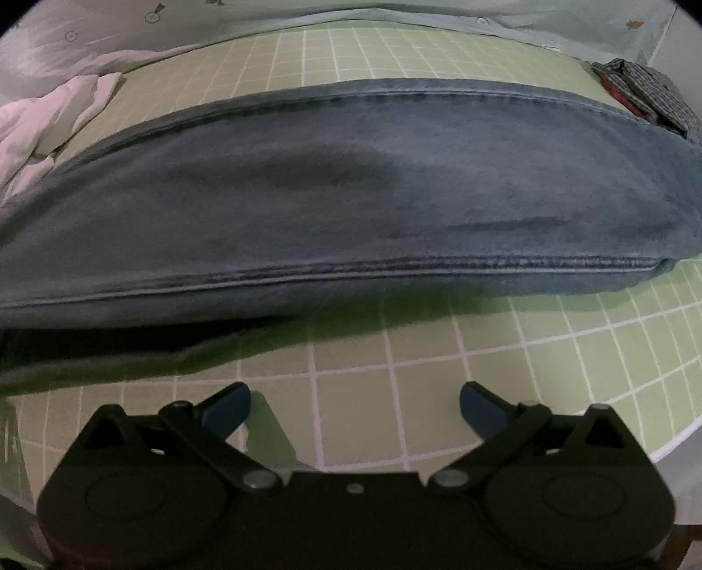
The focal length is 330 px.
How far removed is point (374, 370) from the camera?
15.8 cm

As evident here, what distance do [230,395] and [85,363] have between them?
0.429 ft

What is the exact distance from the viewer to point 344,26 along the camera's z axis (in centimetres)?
37.8

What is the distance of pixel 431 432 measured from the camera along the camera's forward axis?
0.144 metres

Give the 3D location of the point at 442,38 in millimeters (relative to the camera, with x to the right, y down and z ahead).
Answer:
(132, -415, 368)

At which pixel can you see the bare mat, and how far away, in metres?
(439, 395), 0.151 metres

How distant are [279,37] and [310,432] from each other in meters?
0.523

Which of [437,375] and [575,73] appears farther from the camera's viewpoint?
[575,73]

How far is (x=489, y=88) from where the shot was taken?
0.692ft

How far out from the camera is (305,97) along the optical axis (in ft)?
0.682

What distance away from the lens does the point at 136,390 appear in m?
0.152

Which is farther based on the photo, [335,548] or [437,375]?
[437,375]

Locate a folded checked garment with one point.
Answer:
(641, 92)

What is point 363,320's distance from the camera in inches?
6.67

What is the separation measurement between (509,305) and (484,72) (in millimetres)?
344

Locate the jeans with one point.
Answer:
(351, 197)

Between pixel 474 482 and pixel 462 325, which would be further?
pixel 462 325

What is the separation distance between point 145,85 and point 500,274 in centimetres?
51.6

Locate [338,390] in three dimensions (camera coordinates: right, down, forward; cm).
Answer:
(-1.0, 4.2, 15.4)

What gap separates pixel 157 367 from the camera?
0.156m
